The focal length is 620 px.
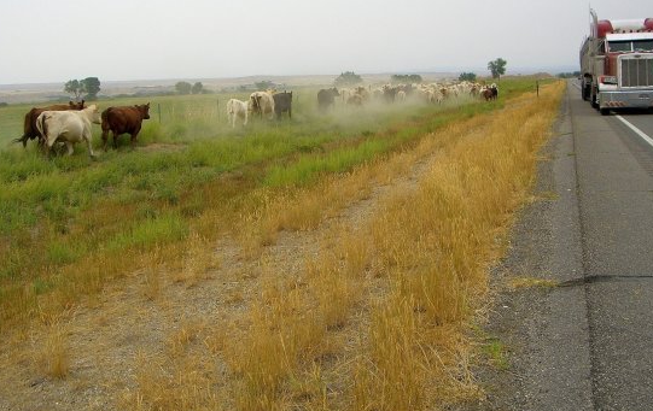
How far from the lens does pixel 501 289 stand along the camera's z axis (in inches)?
215

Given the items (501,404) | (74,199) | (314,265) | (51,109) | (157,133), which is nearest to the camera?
(501,404)

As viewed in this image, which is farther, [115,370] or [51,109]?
[51,109]

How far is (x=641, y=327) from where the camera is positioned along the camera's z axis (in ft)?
14.8

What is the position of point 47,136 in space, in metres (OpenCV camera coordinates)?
(-7.81, -1.93, 17.35)

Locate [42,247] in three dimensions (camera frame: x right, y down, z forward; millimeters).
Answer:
(-4108, 611, 8983)

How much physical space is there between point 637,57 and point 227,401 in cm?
2441

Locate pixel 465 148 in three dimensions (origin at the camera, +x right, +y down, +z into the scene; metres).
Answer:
(3.41, -1.39, 15.09)

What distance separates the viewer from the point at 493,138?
16.5 metres

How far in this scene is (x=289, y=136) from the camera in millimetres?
22847

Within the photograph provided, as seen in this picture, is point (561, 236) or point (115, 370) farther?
point (561, 236)

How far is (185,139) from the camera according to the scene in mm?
22953

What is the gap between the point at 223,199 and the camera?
39.0ft

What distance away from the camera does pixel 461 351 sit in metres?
4.29

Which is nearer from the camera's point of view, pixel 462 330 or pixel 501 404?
pixel 501 404

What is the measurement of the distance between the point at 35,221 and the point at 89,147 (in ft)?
24.3

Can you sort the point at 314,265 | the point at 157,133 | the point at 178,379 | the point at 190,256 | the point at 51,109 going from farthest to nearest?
the point at 157,133
the point at 51,109
the point at 190,256
the point at 314,265
the point at 178,379

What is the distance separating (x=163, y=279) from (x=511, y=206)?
475cm

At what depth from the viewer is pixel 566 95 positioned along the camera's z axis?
157 ft

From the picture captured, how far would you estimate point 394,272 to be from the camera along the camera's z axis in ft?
20.4

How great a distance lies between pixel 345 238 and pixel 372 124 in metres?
21.5

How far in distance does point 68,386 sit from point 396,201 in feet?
19.8

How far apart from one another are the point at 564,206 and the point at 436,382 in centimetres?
532
